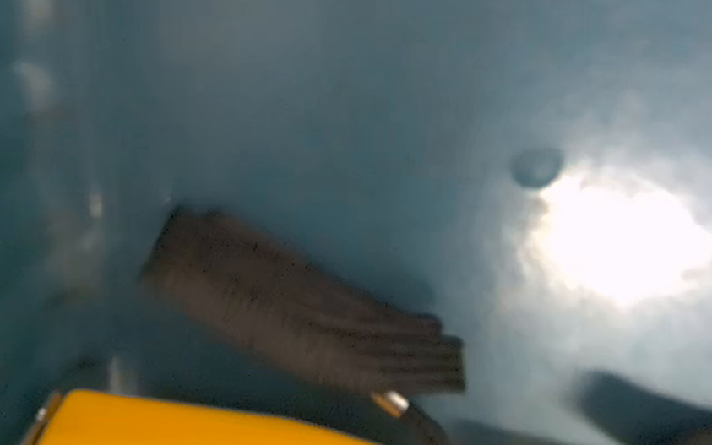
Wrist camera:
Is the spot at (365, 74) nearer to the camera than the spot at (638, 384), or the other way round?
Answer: the spot at (365, 74)
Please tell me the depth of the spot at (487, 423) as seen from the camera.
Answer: 9.7 centimetres
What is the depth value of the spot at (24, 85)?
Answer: 6.4 centimetres
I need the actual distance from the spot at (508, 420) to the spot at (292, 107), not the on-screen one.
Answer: 5.6 centimetres
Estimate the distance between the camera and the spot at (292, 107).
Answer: 7.2 centimetres
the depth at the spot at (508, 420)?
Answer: 9.7 centimetres
